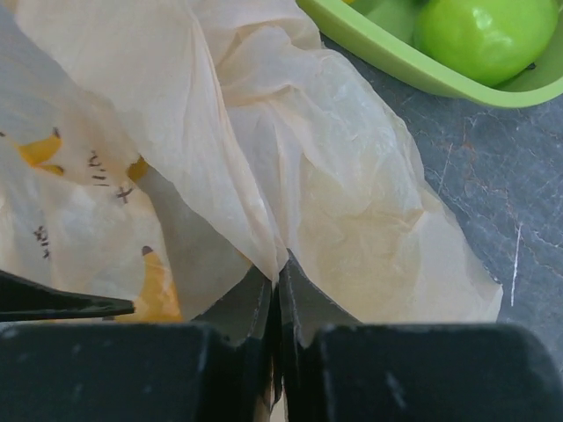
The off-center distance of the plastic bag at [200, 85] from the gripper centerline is 1.1 inches left.
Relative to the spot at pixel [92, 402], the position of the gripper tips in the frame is higher.
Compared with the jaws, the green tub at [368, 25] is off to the right.
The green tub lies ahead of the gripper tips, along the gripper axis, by 4.7 inches.
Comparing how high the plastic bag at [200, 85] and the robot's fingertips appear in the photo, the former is higher.
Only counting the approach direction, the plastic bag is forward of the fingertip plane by 1.6 inches.
